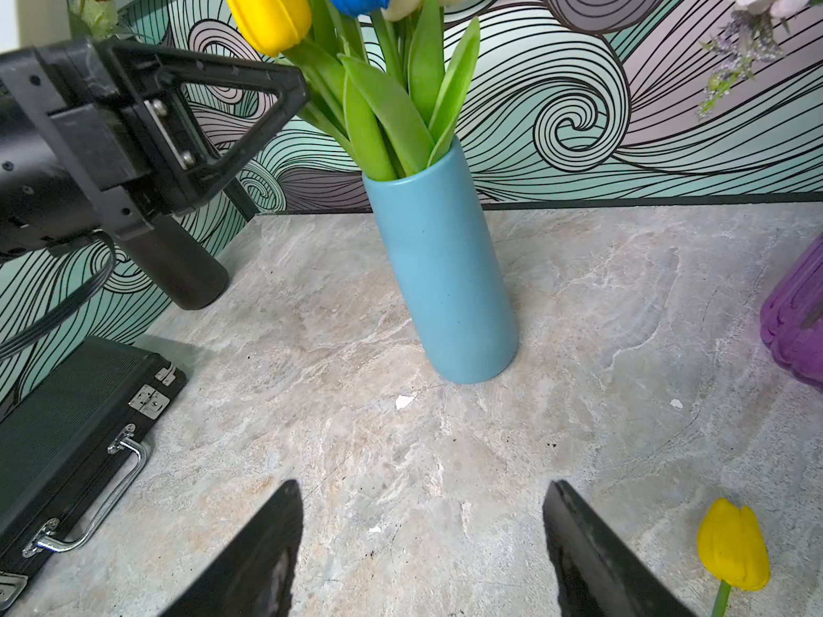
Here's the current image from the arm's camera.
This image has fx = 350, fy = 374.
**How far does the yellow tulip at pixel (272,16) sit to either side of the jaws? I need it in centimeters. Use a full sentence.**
Centering the tool tip on the yellow tulip at pixel (272,16) calls for a sideways translation of 6.7 cm to the left.

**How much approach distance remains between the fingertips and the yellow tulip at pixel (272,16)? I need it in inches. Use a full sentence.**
The forward offset of the yellow tulip at pixel (272,16) from the gripper's fingertips along the gripper's axis is 5.1 in.

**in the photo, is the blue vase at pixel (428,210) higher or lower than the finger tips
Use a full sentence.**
In the photo, the blue vase at pixel (428,210) appears higher than the finger tips.

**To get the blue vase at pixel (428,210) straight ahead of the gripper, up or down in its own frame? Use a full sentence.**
In the gripper's frame, the vertical direction toward the blue vase at pixel (428,210) is up.

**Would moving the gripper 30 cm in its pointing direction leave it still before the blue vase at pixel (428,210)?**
No

